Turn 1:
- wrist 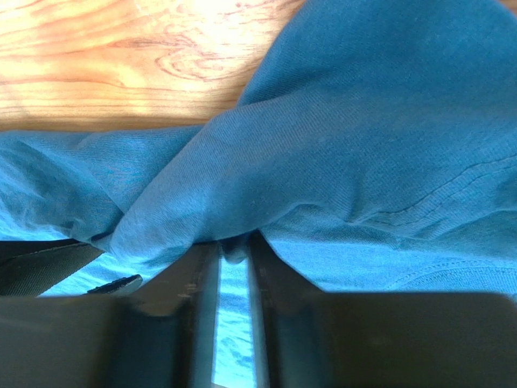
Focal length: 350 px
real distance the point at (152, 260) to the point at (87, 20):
97 millimetres
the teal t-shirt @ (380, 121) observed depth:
99 millimetres
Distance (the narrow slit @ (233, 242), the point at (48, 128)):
105 millimetres
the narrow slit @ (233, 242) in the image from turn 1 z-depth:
131 millimetres
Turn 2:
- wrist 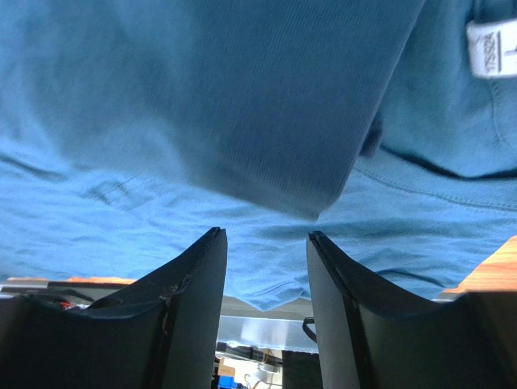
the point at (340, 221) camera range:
197 millimetres
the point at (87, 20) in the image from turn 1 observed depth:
110 millimetres
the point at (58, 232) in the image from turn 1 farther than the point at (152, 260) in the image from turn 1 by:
43 millimetres
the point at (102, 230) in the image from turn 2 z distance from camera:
278 millimetres
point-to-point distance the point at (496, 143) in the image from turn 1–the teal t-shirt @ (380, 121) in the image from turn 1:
29 millimetres
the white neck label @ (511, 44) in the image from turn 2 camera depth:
95 millimetres
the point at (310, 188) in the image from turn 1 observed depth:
111 millimetres
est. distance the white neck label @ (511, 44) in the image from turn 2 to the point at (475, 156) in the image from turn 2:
50 millimetres
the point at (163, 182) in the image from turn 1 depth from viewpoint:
130 millimetres
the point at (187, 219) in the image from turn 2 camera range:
229 millimetres
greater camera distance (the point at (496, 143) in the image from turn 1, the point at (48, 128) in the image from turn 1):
the point at (48, 128) in the image from turn 1
